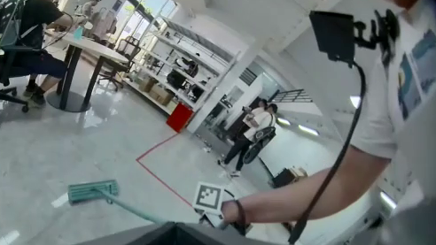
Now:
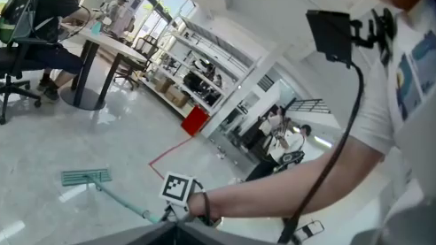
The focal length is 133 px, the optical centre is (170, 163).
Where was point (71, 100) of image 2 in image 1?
[57, 103]
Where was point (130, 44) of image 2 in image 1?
[113, 46]
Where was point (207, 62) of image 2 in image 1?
[189, 59]
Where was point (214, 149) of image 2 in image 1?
[201, 143]
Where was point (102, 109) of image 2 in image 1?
[88, 111]
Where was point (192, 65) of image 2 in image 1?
[174, 63]
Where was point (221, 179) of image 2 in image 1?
[210, 172]
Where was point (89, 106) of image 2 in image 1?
[75, 108]
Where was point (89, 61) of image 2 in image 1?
[72, 65]
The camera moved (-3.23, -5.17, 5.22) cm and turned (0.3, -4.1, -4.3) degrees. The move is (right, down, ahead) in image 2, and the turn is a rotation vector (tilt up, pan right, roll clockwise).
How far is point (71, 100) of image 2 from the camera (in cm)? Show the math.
Match in image 1: (57, 103)
Lens distortion: too large to triangulate
Depth by eye ~ 112.3 cm
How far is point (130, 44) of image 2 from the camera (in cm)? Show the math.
Match in image 1: (113, 46)
Lens distortion: too large to triangulate
Depth by eye ~ 327.5 cm
